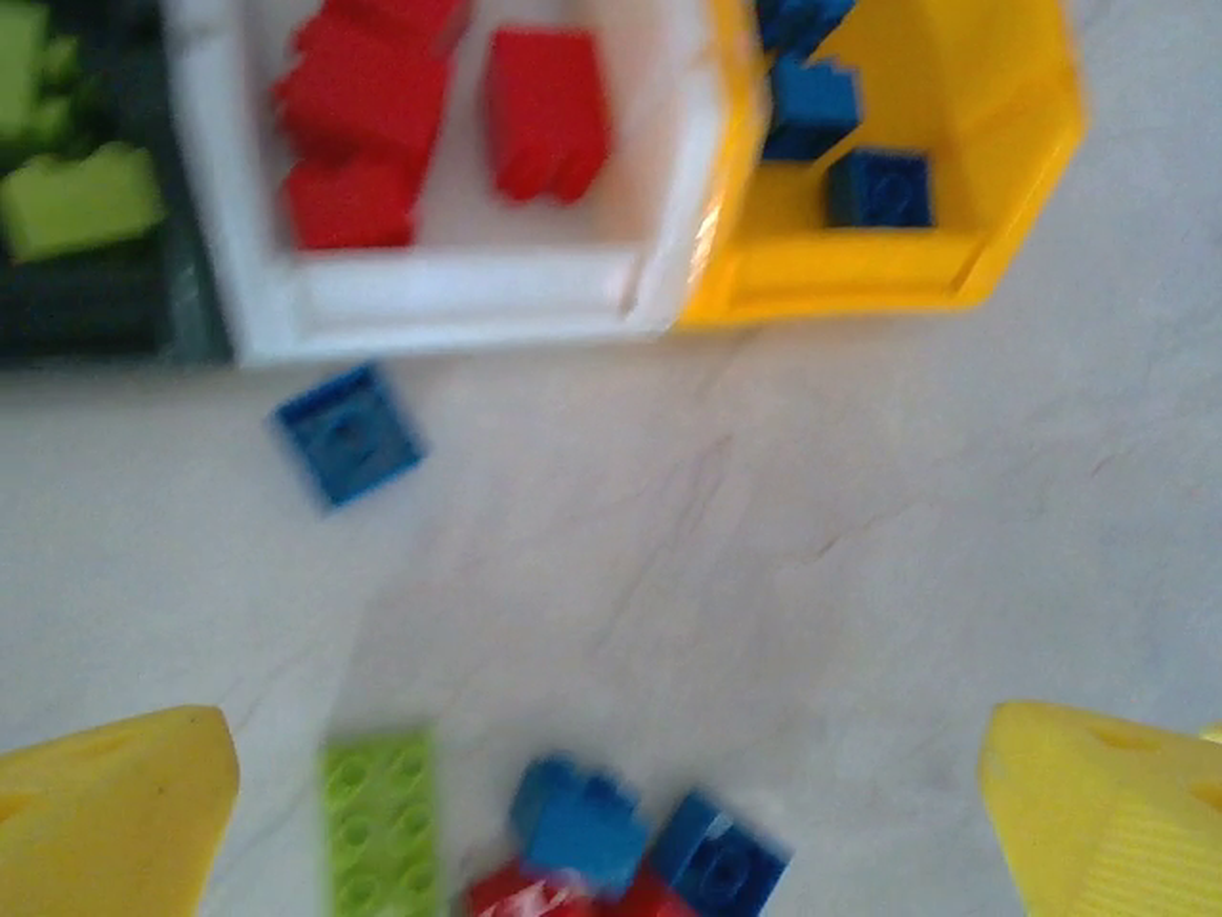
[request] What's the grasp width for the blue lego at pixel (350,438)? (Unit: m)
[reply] Approximately 0.028 m
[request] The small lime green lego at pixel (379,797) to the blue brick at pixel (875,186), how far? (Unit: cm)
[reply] Approximately 25.4 cm
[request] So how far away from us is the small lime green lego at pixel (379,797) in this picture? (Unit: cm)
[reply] Approximately 21.0 cm
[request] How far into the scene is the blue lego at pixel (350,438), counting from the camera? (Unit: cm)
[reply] Approximately 20.8 cm
